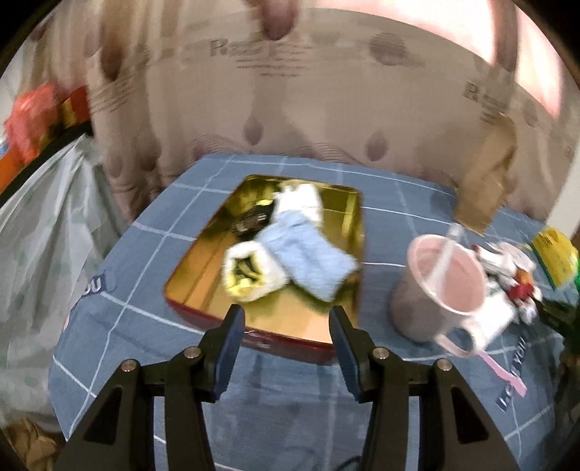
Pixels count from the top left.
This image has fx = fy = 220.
The point at (x=304, y=106) is at a depth of 15 inches.
Of the point at (x=299, y=307) and the point at (x=340, y=412), the more distant from the viewpoint is the point at (x=299, y=307).
Measured from the camera, the closer of the point at (x=286, y=230) and the point at (x=311, y=81) is the point at (x=286, y=230).
From the viewpoint of this photo, the point at (x=123, y=129) is 15 inches away.
Relative to the camera, the point at (x=325, y=436) sits at a depth of 5 inches.
